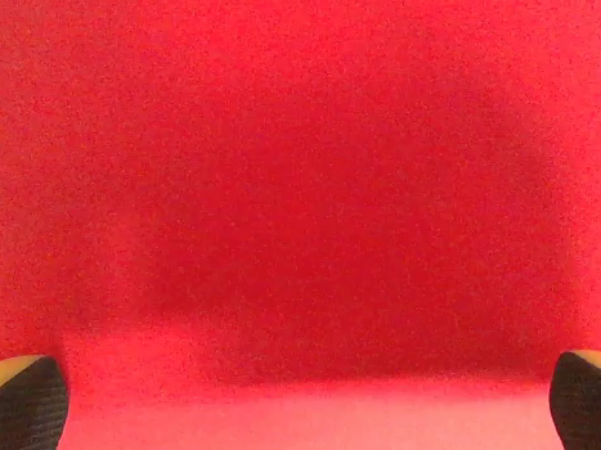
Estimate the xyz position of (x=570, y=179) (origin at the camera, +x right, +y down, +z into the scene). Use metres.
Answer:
(0.052, -0.009, 0.096)

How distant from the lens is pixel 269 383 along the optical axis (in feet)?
0.330

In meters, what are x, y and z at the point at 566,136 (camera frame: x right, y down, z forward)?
(0.051, -0.017, 0.094)

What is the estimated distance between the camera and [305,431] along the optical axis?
0.337 feet

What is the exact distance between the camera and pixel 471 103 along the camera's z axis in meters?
0.093

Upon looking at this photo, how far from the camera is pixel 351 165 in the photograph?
0.094 meters

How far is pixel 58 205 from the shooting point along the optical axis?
94 millimetres

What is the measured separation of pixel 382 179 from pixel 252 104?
0.028 m

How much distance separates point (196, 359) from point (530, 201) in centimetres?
7.2

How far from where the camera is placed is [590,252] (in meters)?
0.098

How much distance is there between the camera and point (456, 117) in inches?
3.67

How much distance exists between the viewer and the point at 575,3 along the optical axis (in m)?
0.090

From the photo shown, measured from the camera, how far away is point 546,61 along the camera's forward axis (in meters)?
0.092

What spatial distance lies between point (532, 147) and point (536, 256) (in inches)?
0.84

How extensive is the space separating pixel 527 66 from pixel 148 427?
101mm

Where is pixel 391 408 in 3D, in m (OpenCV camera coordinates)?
(0.018, 0.036, 0.102)

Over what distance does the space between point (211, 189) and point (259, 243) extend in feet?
0.045

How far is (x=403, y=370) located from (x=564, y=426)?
29mm
